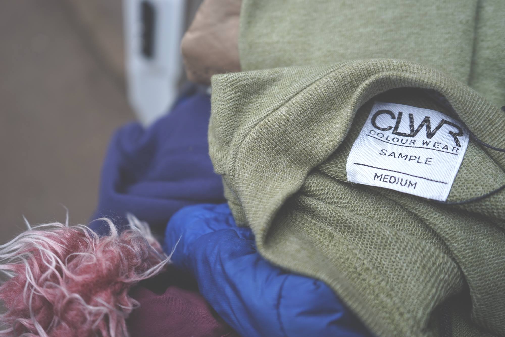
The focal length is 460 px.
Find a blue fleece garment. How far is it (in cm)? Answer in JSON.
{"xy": [159, 167], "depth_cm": 30.2}
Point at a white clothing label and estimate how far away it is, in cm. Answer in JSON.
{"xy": [408, 150], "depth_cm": 20.2}
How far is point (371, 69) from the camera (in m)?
0.20
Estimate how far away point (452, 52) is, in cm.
23.7
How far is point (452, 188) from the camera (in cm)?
19.3
